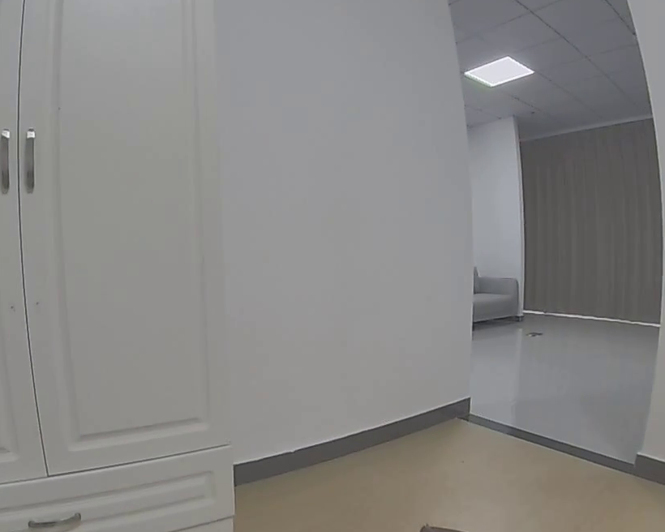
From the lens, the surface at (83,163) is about sixty-eight centimetres away.
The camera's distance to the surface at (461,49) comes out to four hundred fifteen centimetres.
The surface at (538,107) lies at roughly five hundred fifty-six centimetres from the camera.
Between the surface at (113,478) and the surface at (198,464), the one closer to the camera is the surface at (113,478).
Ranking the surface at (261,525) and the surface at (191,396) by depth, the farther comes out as the surface at (261,525).
